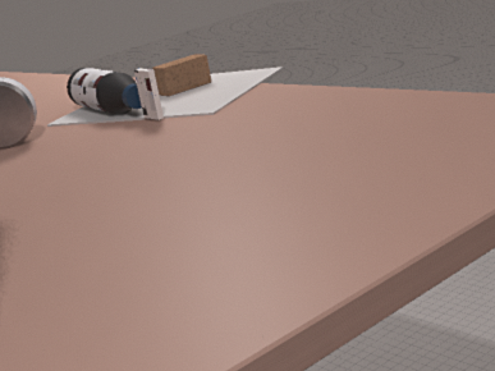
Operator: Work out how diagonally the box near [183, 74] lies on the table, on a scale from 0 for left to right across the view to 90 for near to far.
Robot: 37°.
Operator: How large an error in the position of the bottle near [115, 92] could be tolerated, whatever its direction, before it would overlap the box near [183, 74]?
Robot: 47 millimeters.
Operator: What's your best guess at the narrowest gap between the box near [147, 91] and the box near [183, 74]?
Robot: 99 millimeters.
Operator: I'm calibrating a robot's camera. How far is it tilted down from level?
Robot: 18°.
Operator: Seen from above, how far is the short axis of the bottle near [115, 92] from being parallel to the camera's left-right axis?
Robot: 30°.
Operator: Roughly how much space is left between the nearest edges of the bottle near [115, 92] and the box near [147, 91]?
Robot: 5 millimeters.
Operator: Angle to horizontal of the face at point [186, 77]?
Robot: 90°.
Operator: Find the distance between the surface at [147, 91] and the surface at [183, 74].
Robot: 142 millimeters.
